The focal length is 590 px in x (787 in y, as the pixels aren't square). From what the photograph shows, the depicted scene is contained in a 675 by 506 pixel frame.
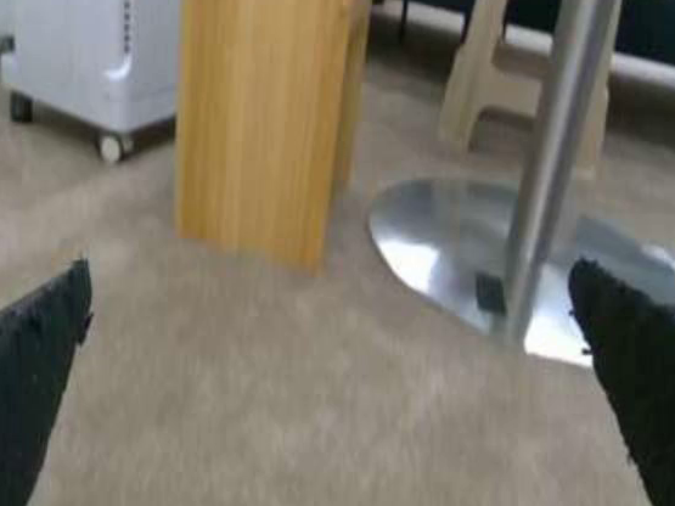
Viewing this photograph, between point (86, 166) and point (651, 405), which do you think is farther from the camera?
point (86, 166)

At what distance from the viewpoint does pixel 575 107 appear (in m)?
0.92

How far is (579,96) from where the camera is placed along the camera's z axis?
0.92 meters

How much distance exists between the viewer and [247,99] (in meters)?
0.81

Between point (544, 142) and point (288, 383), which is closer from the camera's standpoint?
point (288, 383)

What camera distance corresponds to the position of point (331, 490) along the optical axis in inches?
21.86

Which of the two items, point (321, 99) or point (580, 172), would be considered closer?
point (321, 99)

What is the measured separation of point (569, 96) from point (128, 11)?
0.72 m

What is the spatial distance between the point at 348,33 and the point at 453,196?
46.9 cm

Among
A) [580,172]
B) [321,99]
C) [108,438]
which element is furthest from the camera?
[580,172]

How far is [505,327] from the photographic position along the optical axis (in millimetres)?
821

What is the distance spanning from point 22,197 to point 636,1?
1673 millimetres

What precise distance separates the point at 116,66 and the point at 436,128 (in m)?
0.86

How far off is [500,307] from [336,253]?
252mm

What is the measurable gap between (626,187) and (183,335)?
1164 mm

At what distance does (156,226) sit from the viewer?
2.950ft

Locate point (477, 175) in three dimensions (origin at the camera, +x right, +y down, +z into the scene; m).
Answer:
(0.309, -0.131, 1.351)

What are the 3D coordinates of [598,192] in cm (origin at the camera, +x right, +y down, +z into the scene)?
(58.7, -10.2, 138.6)

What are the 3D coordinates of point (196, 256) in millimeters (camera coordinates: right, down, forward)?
(-208, 2, 851)

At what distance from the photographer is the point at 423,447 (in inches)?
24.71

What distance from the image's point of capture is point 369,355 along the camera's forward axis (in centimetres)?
73.5

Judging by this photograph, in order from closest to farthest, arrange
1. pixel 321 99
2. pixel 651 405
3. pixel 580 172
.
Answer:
pixel 651 405 < pixel 321 99 < pixel 580 172

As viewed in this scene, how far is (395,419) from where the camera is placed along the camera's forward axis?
2.146 ft
